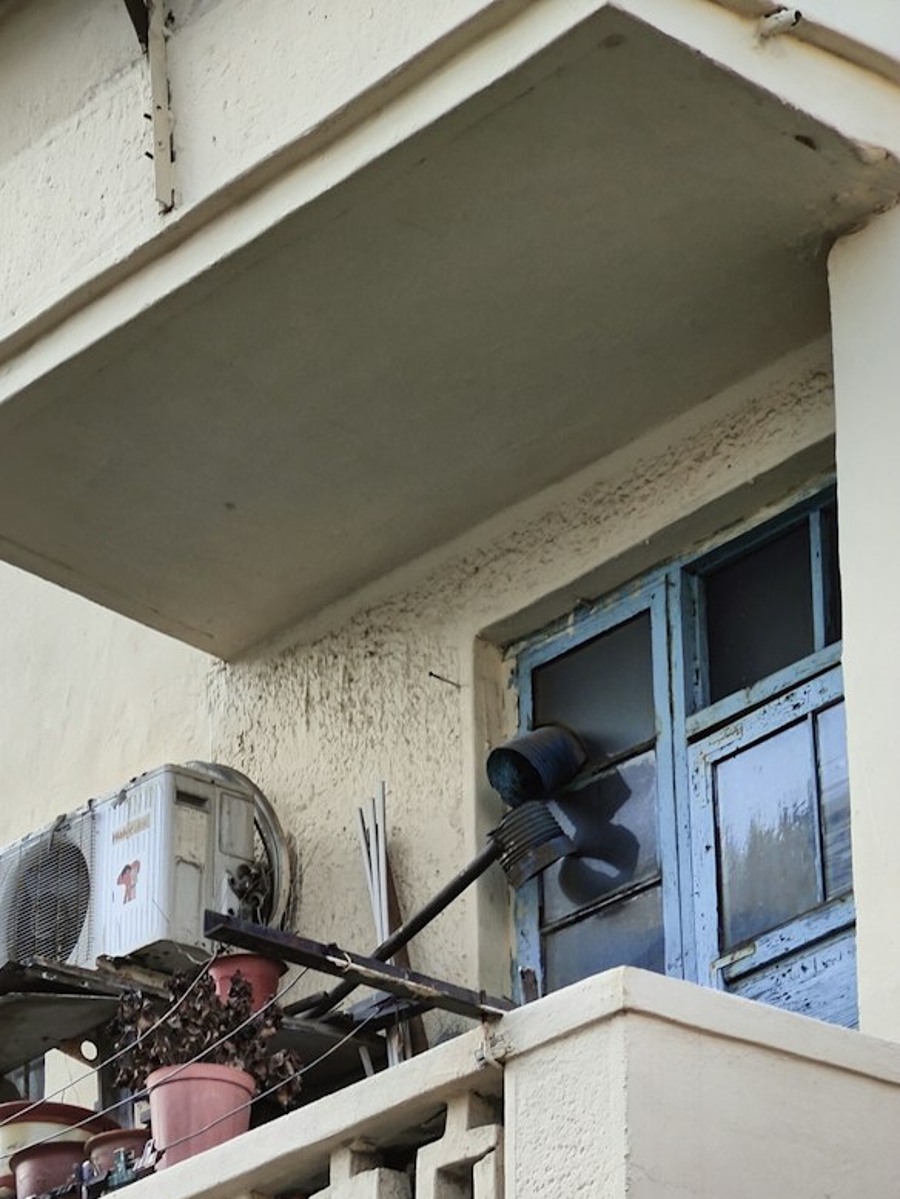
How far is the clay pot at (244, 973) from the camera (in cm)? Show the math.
Endpoints: (208, 974), (284, 974)
Actual size ≈ 19.9 cm
Apparent size = 284 - 208 = 76 px
Focal length ≈ 3720 px
Distance from the camera = focal length × actual size / apparent size = 3720 × 19.9 / 76 = 974.1 cm
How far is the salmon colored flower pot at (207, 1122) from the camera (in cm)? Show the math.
Endpoints: (147, 1090), (255, 1090)
Actual size ≈ 26.6 cm
Apparent size = 255 - 147 = 108 px
Distance from the camera = focal length × actual size / apparent size = 3720 × 26.6 / 108 = 916.2 cm
